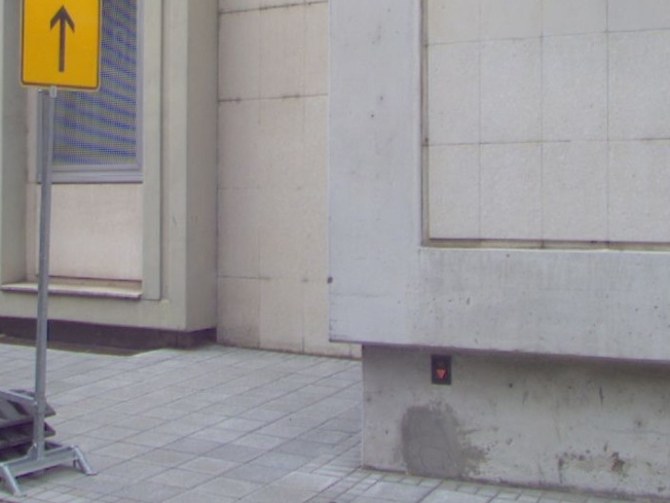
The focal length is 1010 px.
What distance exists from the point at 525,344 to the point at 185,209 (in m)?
4.51

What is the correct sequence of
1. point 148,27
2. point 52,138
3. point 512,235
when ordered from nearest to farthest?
point 512,235, point 148,27, point 52,138

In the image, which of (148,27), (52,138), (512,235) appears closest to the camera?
(512,235)

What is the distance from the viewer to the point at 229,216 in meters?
9.45

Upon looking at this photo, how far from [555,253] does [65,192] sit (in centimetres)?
615

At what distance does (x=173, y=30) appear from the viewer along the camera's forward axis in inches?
354

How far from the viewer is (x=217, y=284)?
9.45m

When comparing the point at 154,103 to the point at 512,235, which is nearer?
the point at 512,235

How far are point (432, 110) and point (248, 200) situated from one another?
13.7ft

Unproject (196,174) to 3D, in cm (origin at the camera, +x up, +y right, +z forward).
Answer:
(68, -127, 912)

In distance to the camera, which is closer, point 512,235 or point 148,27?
point 512,235

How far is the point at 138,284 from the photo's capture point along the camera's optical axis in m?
9.69

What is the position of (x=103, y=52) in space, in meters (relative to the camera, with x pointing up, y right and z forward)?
(1.05, -1.27, 5.37)

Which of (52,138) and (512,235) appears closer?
(512,235)

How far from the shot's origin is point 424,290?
540 cm

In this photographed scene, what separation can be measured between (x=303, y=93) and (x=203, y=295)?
1999mm

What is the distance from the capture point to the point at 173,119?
9.06 meters

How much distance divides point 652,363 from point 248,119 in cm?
513

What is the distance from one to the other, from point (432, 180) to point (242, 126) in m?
4.22

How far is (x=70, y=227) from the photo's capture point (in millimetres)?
10001

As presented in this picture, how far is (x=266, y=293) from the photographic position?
929 cm

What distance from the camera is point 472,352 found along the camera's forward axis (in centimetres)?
531

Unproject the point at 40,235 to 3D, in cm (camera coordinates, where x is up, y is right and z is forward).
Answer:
(15, -305, 1015)
